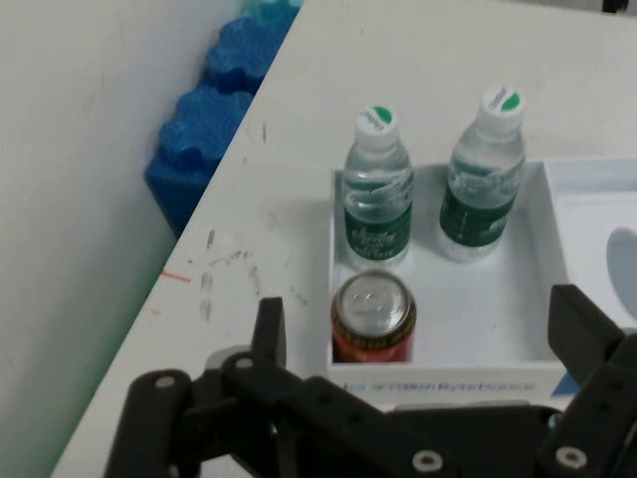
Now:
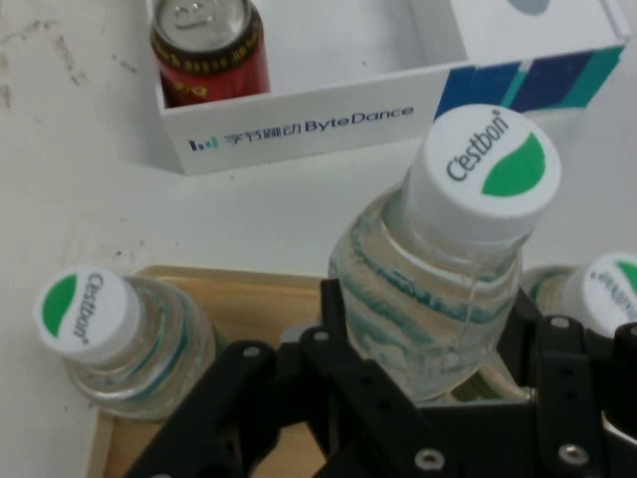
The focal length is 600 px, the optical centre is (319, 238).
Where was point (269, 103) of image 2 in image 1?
[411, 370]
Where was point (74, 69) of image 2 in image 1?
[260, 294]
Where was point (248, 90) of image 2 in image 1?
[396, 357]
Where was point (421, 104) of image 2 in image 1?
[540, 385]
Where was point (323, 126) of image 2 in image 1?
[453, 388]
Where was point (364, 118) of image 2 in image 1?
[490, 387]
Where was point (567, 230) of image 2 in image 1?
out of view
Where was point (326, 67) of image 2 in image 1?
[460, 324]
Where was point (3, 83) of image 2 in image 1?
[207, 298]
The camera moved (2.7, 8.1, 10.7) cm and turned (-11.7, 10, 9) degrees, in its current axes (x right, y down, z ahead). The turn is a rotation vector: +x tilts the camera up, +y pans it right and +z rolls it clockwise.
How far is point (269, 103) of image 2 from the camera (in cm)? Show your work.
Match in image 1: (411, 370)
Lens distortion: small
Without the rotation = (411, 370) rotated by (11.7, -10, -9) degrees = (314, 237)
Parallax in y = 237 - 103 = 134 px
Pixels from centre = 237 - 238 = -1 px
Depth = (focal length × move down - pixels from centre × move ahead) / parallax = (600 × 8.1 - (-1) × 10.7) / 134 = (4860 - (-10.7)) / 134 = 4870.7 / 134 = 36.3 cm
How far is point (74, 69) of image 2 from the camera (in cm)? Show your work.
Match in image 1: (260, 294)
Lens distortion: small
Without the rotation = (260, 294) rotated by (11.7, -10, -9) degrees = (151, 188)
Parallax in y = 188 - 69 = 119 px
Pixels from centre = 188 - 238 = -50 px
Depth = (focal length × move down - pixels from centre × move ahead) / parallax = (600 × 8.1 - (-50) × 10.7) / 119 = (4860 - (-535)) / 119 = 5395 / 119 = 45.3 cm
